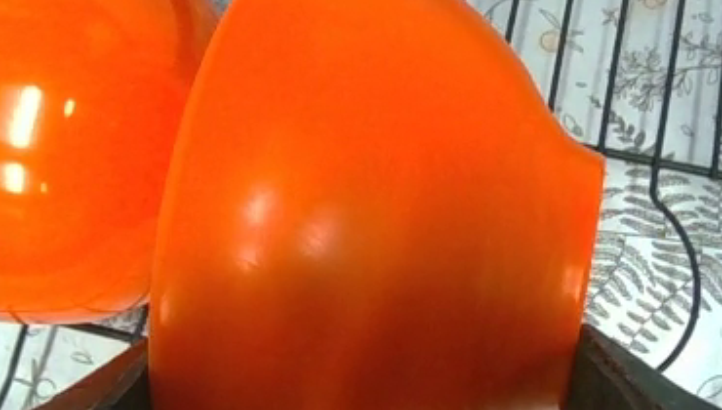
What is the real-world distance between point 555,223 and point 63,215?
4.47 inches

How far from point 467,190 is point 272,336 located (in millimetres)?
34

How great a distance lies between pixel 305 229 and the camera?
0.359ft

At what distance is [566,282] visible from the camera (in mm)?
131

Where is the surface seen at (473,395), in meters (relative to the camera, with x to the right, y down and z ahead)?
(0.017, 0.029, 0.125)

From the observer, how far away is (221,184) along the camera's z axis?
11.0cm

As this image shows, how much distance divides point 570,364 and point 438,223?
37 mm

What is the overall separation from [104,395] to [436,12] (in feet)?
0.244

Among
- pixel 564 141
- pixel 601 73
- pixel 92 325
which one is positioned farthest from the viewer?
pixel 601 73

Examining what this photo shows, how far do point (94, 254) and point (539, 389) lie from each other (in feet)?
0.369

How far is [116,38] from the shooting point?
0.633 ft

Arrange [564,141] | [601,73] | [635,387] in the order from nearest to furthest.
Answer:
[635,387]
[564,141]
[601,73]

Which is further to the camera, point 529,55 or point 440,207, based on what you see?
point 529,55

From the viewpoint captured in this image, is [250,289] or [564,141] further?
[564,141]

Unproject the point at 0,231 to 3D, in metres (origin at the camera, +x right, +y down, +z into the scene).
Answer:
(-0.079, 0.006, 0.188)

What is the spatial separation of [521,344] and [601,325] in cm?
15.1

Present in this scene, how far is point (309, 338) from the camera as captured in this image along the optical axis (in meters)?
0.111

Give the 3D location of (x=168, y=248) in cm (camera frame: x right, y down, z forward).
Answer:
(-2.5, 0.6, 11.2)

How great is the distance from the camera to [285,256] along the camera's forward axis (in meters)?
0.109

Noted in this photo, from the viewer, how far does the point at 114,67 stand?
0.625 ft

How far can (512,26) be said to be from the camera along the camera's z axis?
30.4 cm

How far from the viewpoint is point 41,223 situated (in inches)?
7.43

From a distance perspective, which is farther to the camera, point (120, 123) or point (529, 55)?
point (529, 55)
